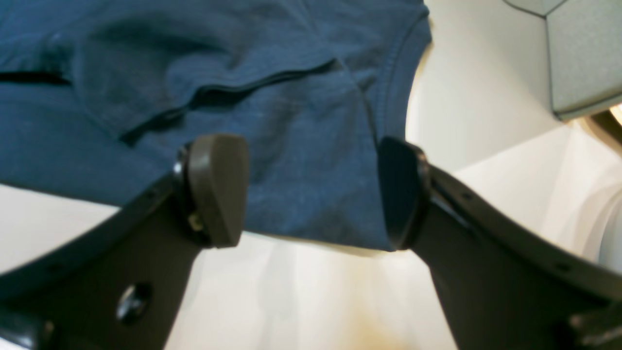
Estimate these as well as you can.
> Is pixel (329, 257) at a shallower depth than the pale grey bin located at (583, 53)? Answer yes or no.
yes
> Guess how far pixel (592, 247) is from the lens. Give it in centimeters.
22.8 centimeters
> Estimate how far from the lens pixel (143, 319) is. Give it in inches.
2.6 inches
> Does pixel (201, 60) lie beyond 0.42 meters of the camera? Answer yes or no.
no
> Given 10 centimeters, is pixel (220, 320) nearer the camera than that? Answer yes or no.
no
